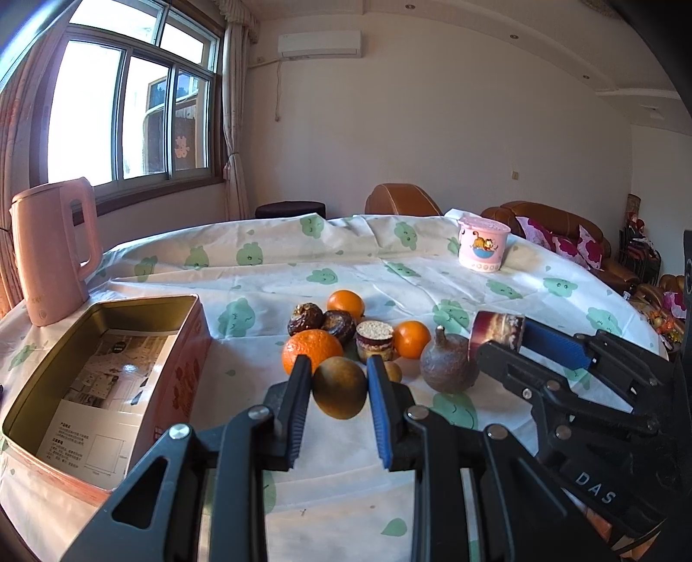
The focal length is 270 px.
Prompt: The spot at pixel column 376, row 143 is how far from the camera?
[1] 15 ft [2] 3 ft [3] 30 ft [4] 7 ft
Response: 4

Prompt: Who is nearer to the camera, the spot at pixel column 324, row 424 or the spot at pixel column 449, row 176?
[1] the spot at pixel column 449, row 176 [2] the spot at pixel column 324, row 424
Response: 2

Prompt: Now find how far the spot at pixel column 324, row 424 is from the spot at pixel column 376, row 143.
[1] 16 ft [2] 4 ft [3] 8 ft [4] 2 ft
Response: 3

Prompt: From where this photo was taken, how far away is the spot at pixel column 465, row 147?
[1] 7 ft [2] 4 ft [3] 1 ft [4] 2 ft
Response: 1

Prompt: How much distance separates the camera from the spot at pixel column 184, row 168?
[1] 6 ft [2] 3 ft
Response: 1

